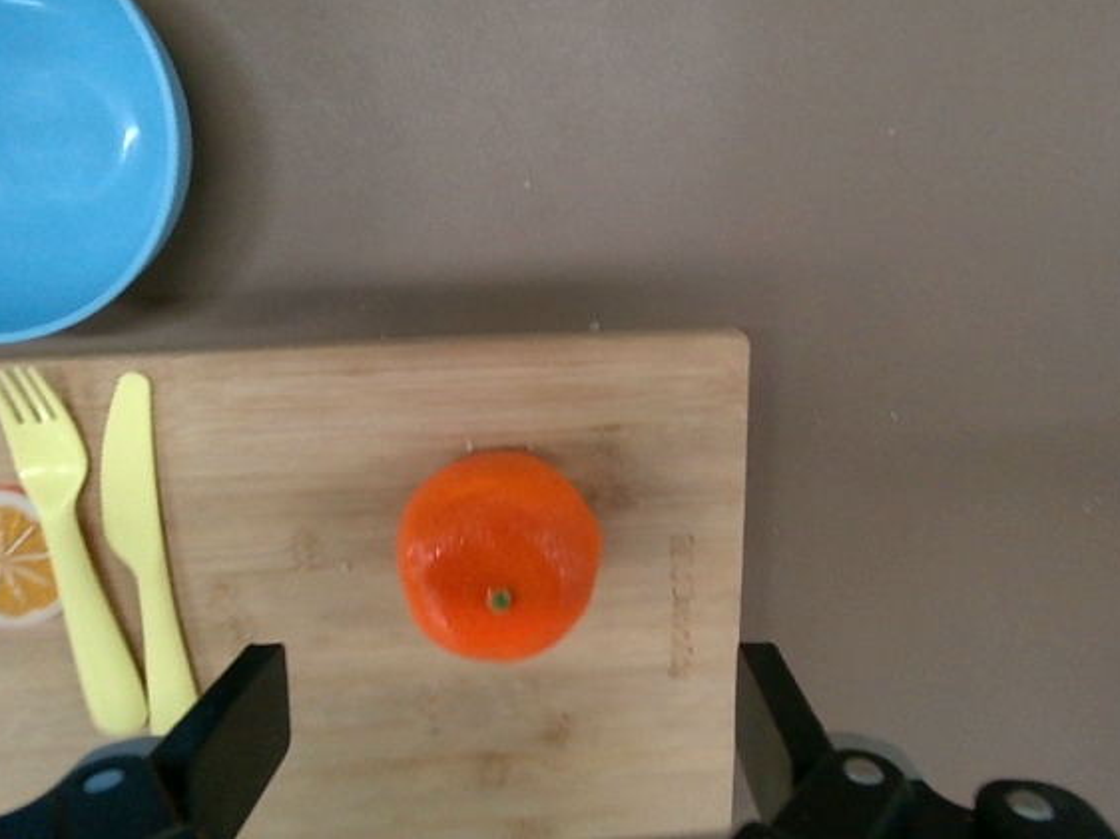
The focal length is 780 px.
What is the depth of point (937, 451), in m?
0.33
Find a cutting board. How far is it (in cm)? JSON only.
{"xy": [656, 479], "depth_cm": 31.4}
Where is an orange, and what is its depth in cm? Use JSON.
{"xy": [499, 555], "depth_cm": 25.8}
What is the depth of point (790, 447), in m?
0.33
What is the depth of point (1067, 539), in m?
0.35
